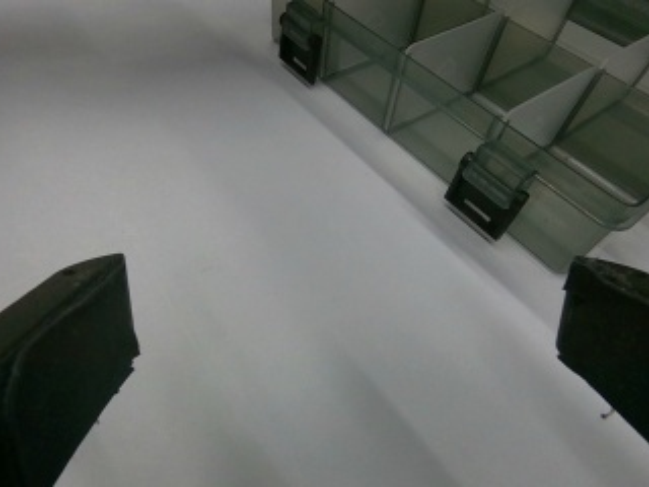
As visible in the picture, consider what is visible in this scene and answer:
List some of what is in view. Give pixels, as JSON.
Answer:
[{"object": "box", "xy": [506, 112]}]

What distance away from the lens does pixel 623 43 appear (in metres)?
0.227

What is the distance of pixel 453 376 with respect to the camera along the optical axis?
141 mm

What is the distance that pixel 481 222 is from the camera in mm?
171

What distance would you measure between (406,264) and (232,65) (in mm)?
143

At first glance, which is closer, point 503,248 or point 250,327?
point 250,327

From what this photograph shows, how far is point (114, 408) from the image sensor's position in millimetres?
124

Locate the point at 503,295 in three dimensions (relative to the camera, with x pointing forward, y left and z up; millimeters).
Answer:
(161, -64, -19)

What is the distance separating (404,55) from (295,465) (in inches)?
5.82

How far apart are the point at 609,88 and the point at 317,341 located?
6.32 inches

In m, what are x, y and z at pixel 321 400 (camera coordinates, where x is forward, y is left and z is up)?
(0.132, 0.001, -0.047)

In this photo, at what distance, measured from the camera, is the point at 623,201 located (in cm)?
13.4

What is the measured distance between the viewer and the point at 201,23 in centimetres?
25.1

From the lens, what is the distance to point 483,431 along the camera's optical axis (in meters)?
0.132

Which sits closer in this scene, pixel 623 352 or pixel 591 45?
pixel 623 352

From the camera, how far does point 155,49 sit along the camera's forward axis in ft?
0.758

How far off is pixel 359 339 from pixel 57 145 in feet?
0.494

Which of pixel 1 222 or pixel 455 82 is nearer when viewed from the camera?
pixel 1 222
